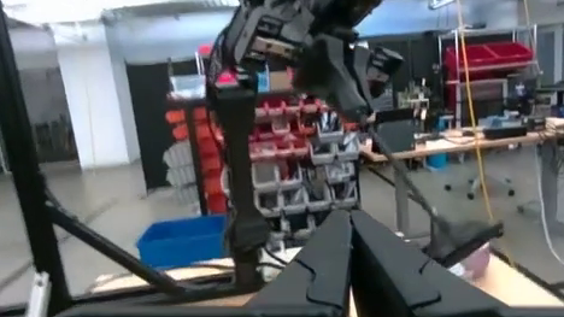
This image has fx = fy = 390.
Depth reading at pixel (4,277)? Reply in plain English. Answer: Looking through the camera, pixel (4,277) is about 2.94 m away.
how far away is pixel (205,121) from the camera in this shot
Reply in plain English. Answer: Pixel (205,121) has a depth from the camera of 2.85 m.
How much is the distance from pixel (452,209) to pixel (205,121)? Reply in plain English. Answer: A straight line from pixel (452,209) to pixel (205,121) would be 2.34 m long.
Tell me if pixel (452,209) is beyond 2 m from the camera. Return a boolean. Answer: true
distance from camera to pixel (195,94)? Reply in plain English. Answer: In this image, the depth of pixel (195,94) is roughly 2.91 m.
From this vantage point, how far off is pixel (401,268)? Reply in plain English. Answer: The camera sees pixel (401,268) at a depth of 0.07 m.
